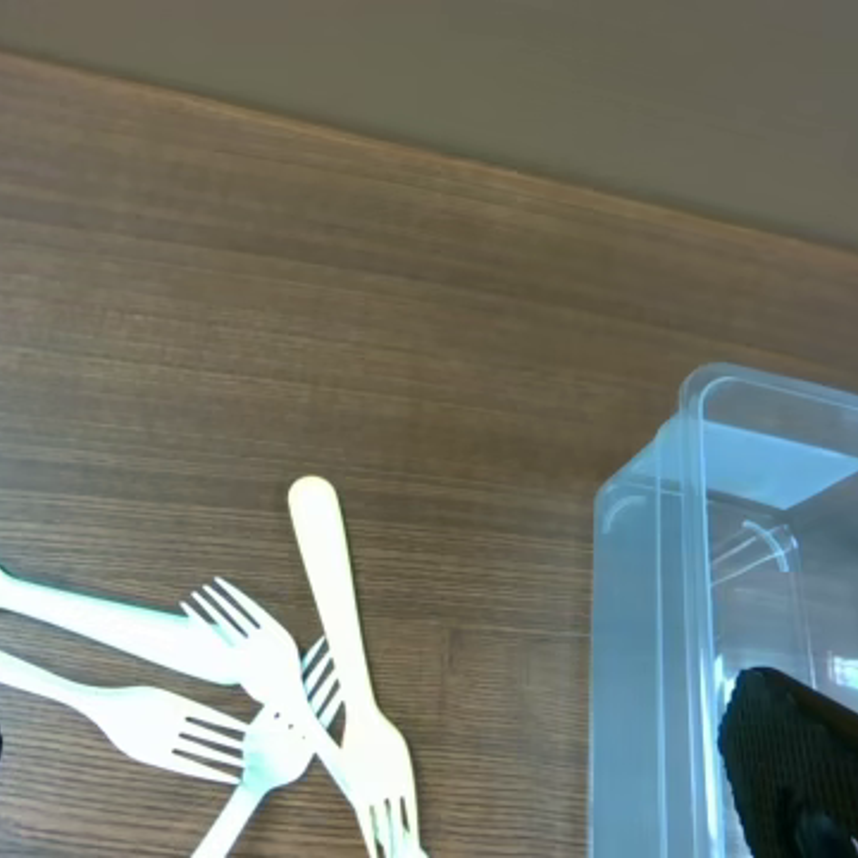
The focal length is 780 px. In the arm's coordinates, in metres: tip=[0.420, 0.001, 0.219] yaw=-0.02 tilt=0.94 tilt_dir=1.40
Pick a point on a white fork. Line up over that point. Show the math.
White fork: at (165, 730)
Going straight down, the gripper lands at: (245, 780)
Offset right in the picture ~ -0.031 m
Offset up in the picture ~ 0.017 m
Picture right, in the arm's axes = (cos(yaw), sin(yaw)) = (cos(-0.02), sin(-0.02)) = (1.000, -0.020)
Picture up, in the arm's axes = (-sin(yaw), cos(yaw)) = (0.020, 1.000)
Move = offset right * picture right + offset up * picture up = -0.031 * (1.000, -0.020) + 0.017 * (0.020, 1.000) = (-0.031, 0.018) m
Goal = tip + move = (0.420, 0.001) + (-0.031, 0.018) = (0.389, 0.019) m
Distance to move = sqrt((-0.031)**2 + 0.018**2) = 0.036 m
Lined up already (within 0.02 m)? 0.036 >= 0.02, so no
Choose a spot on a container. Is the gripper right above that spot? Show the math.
Container: at (801, 556)
Going straight down, the gripper lands at: (245, 780)
Offset right in the picture ~ 0.274 m
Offset up in the picture ~ 0.107 m
Picture right, in the arm's axes = (cos(yaw), sin(yaw)) = (cos(-0.02), sin(-0.02)) = (1.000, -0.020)
Picture up, in the arm's axes = (-sin(yaw), cos(yaw)) = (0.020, 1.000)
Move = offset right * picture right + offset up * picture up = 0.274 * (1.000, -0.020) + 0.107 * (0.020, 1.000) = (0.276, 0.102) m
Goal = tip + move = (0.420, 0.001) + (0.276, 0.102) = (0.696, 0.103) m
Distance to move = sqrt(0.276**2 + 0.102**2) = 0.294 m
Lined up (within 0.02 m)? 0.294 >= 0.02, so no
